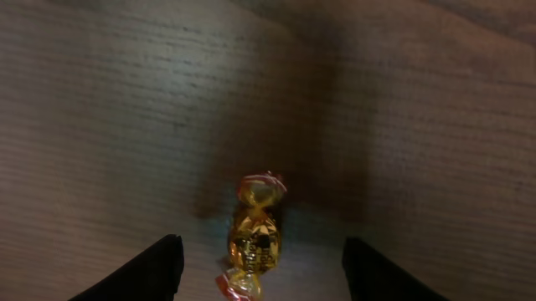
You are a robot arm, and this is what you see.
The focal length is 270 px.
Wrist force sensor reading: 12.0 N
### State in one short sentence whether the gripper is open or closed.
The gripper is open.

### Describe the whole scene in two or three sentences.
A small candy-like item in a shiny gold wrapper with twisted, reddish ends lies on a dark brown wood-grain surface. Two dark gripper fingertips reach in from the bottom edge, one on each side of it. The scene is dimly lit, and nothing else is on the visible part of the surface.

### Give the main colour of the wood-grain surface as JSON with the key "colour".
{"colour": "brown"}

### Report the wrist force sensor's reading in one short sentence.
The wrist force sensor reads 12.0 N.

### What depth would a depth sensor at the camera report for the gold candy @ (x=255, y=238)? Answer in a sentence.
It's 95 millimeters away.

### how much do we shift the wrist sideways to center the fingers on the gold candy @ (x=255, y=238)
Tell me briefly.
Estimate: 5 millimeters left.

